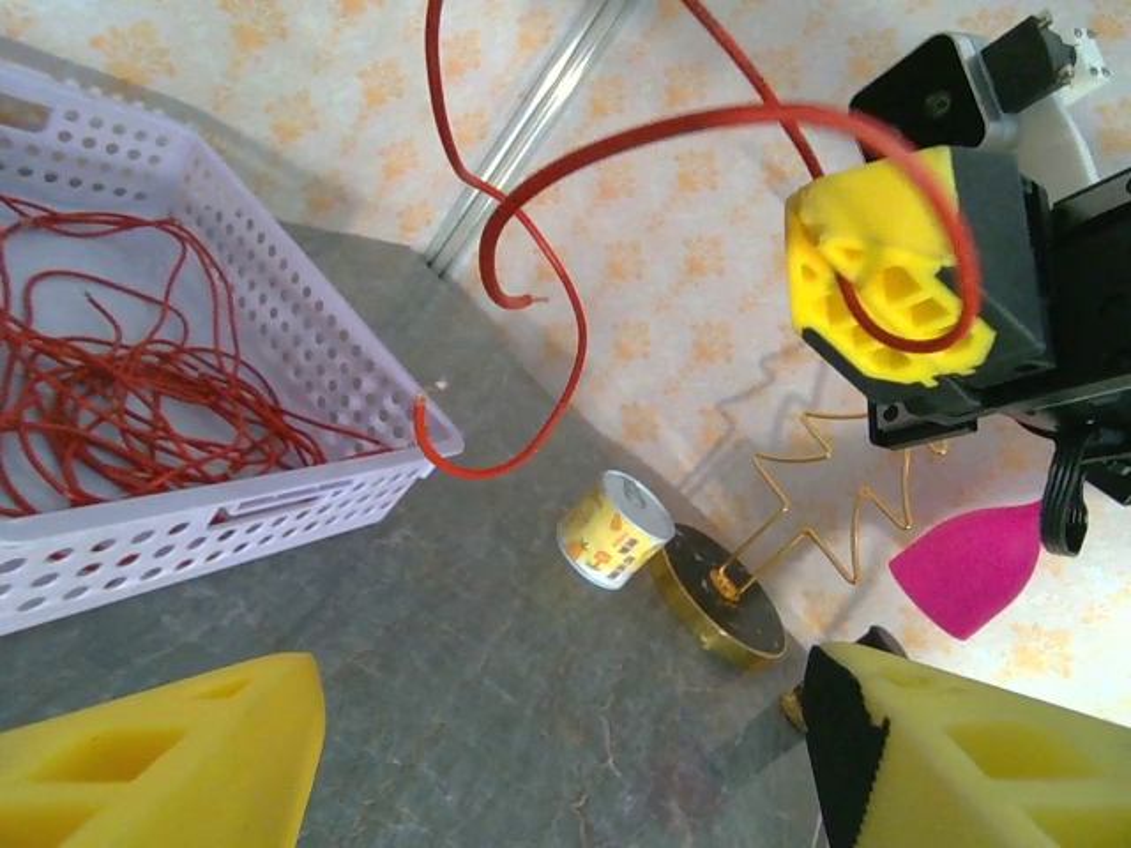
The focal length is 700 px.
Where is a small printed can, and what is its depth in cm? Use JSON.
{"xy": [619, 525], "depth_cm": 52.9}
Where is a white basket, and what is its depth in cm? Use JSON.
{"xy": [83, 151], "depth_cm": 45.9}
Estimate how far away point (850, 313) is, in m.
0.186
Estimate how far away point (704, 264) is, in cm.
75.5
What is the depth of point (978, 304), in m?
0.164
